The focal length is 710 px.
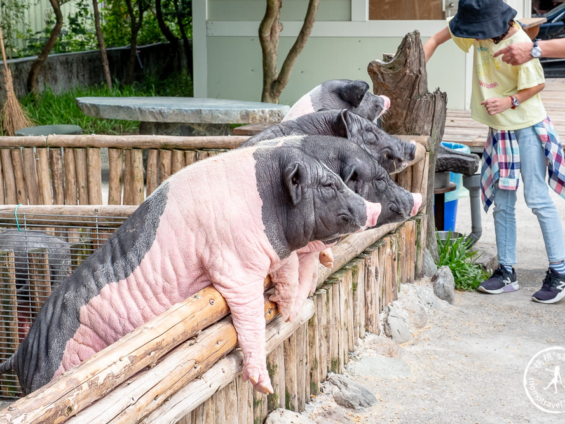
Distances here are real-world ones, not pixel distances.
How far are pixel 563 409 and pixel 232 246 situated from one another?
202 centimetres

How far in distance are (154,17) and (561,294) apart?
12702 mm

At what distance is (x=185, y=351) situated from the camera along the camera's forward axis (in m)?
2.26

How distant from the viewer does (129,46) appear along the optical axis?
13996 mm

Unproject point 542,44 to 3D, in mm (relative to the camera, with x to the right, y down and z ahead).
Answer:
(1588, -1021, 4349)

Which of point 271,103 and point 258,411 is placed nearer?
point 258,411

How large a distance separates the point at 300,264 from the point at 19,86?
9.29m

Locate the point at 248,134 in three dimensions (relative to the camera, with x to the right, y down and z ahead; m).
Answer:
(-0.31, -0.72, 6.64)

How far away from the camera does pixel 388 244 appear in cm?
417

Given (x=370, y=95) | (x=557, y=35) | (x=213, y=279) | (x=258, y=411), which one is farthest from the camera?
(x=557, y=35)

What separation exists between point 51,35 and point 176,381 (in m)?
8.67

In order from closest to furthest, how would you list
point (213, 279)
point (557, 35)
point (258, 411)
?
1. point (213, 279)
2. point (258, 411)
3. point (557, 35)

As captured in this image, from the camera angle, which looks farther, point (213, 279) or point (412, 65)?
point (412, 65)

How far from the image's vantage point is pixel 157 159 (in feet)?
15.9

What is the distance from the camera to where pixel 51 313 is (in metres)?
2.44

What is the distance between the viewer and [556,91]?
12220 millimetres

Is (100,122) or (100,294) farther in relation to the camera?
(100,122)

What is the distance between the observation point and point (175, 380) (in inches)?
85.2

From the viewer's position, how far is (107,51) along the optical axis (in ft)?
43.0

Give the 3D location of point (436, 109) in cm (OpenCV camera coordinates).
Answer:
(102, -68, 471)

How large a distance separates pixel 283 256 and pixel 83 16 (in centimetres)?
1304

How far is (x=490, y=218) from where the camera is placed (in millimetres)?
7130

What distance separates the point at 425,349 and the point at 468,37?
1976 mm
